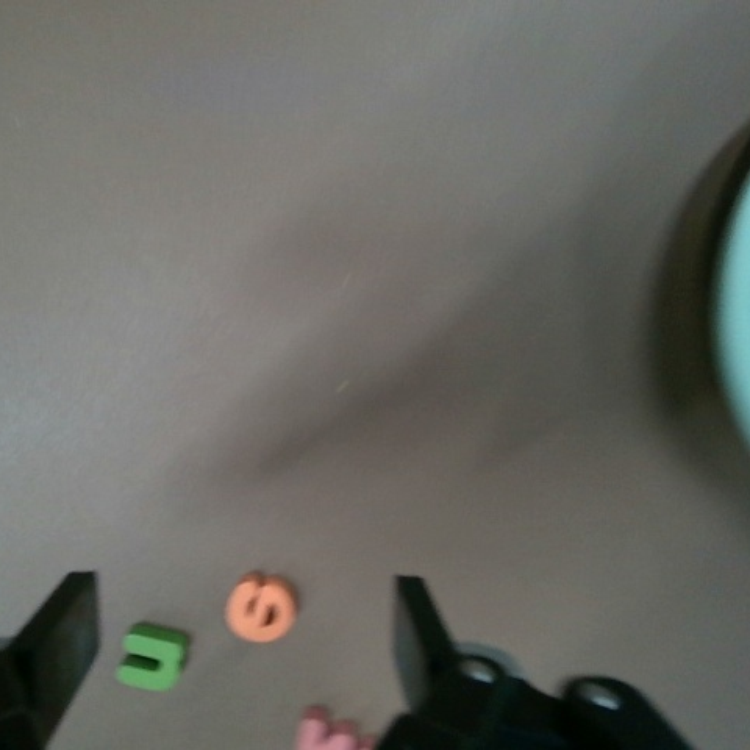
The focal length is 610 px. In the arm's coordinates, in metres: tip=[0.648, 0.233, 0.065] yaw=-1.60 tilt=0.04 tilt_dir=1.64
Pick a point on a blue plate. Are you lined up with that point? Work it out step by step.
Blue plate: pixel (749, 313)
Spot straight below the gripper: (267, 505)
Error right in the image ~ 0.169 m
Error up in the image ~ 0.074 m
Image right, in the arm's axes = (cos(yaw), sin(yaw)) = (cos(-1.60), sin(-1.60)) = (-0.029, -1.000)
Image up, in the arm's axes = (-sin(yaw), cos(yaw)) = (1.000, -0.029)
Move = error right * image right + error up * image up = 0.169 * (-0.029, -1.000) + 0.074 * (1.000, -0.029) = (0.069, -0.171) m
Goal = tip + move = (0.648, 0.233) + (0.069, -0.171) = (0.717, 0.062) m
Distance to move = sqrt(0.069**2 + (-0.171)**2) = 0.184 m
Lined up (within 0.02 m)? 0.184 >= 0.02, so no
